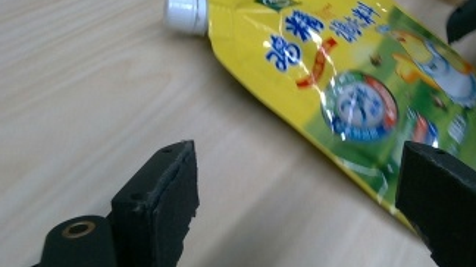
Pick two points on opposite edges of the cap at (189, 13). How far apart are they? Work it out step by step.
True span ≈ 2.2 cm
Opposite edges: (165, 9), (206, 16)
Apparent span = √((206 - 165)² + (16 - 9)²) = 42 px
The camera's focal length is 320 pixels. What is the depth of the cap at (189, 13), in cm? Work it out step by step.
Depth = focal length × true span / apparent span = 320 × 2.2 / 42 = 16.8 cm
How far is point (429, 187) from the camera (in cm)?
8.5
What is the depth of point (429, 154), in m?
0.09
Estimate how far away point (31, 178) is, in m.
0.14
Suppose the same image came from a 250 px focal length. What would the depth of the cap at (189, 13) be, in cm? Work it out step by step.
Depth = focal length × true span / apparent span = 250 × 2.2 / 42 = 13.1 cm
